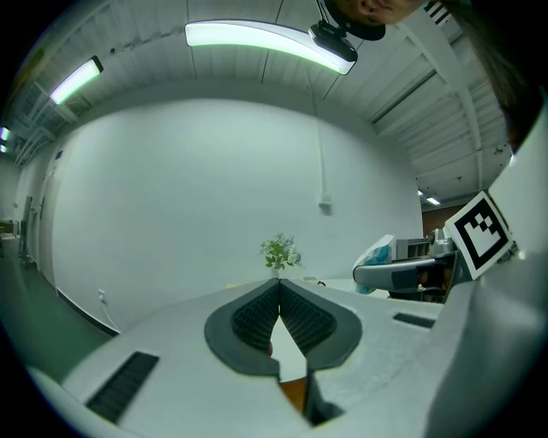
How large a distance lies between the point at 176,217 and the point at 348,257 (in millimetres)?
1246

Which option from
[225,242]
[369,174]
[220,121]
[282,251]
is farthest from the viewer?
[369,174]

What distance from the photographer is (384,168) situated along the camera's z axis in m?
1.24

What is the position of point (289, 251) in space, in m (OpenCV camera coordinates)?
(0.065, 0.160, 0.598)

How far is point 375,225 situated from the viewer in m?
1.05

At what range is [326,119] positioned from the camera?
1.09 metres

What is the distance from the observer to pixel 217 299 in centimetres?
7.0

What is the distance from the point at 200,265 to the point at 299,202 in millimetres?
750

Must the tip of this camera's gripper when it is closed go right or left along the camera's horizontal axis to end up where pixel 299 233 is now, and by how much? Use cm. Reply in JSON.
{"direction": "right", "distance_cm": 14.7}

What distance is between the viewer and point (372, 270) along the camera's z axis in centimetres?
14.1

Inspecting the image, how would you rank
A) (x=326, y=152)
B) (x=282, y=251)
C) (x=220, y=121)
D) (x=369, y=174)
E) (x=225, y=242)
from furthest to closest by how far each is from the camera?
(x=369, y=174), (x=326, y=152), (x=220, y=121), (x=225, y=242), (x=282, y=251)

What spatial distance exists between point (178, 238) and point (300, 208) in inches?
31.63

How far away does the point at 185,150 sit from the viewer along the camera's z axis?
0.73m

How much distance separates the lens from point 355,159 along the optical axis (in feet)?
3.61

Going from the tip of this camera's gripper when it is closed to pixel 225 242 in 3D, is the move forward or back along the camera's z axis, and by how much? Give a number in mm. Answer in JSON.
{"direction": "forward", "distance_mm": 621}

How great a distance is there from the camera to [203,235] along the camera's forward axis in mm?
703

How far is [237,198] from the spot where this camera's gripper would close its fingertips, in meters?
0.74

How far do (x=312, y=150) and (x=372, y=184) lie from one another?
73.2 cm

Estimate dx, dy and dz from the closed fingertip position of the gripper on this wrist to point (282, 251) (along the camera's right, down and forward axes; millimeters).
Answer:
(24, 111, 491)

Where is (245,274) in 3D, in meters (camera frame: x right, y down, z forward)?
(-0.187, 0.345, 0.734)

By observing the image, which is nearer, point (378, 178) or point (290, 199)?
point (290, 199)

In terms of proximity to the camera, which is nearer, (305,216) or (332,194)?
(305,216)

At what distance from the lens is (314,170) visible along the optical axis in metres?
0.95

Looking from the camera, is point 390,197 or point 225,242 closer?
point 225,242

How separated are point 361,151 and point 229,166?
1.33 meters

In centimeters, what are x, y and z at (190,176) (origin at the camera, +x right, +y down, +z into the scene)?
(-55.1, -26.4, 72.2)

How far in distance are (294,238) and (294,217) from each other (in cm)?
13.7
